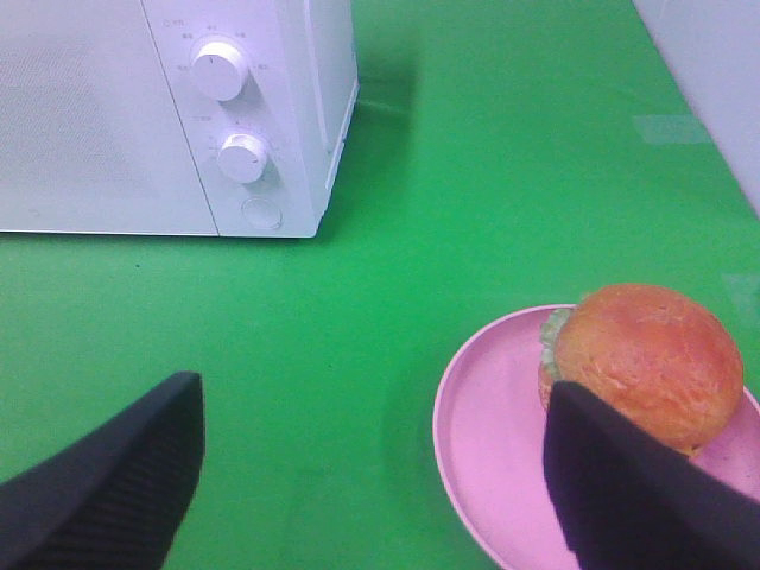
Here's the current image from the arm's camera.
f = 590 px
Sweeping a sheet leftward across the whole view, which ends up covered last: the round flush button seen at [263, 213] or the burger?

the round flush button

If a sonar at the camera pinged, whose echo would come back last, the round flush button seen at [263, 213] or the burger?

the round flush button

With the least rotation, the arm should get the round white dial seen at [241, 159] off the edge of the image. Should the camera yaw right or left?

right

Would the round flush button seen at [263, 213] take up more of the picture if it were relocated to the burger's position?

yes

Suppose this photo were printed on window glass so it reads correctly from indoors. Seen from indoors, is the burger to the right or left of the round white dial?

right

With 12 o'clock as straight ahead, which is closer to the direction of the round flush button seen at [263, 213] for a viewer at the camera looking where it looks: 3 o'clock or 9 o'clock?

9 o'clock

